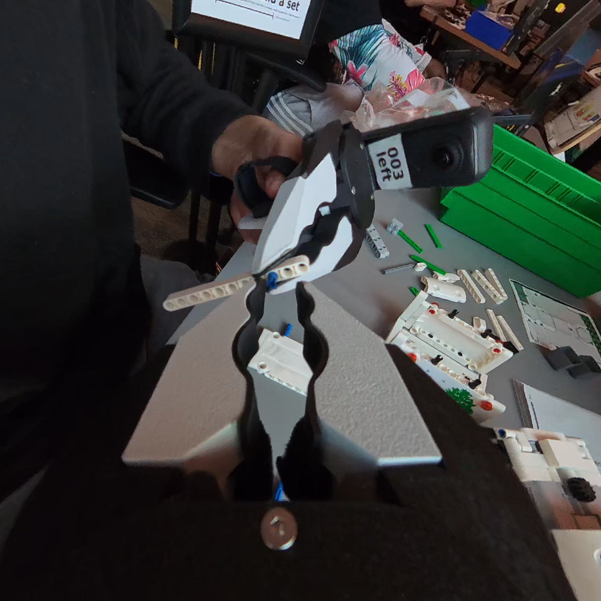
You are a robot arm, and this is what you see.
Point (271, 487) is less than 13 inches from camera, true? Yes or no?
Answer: yes
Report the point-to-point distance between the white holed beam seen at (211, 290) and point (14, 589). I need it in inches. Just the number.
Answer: 5.0
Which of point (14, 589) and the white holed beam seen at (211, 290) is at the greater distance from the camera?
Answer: white holed beam seen at (211, 290)
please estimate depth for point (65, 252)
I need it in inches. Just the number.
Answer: 9.3
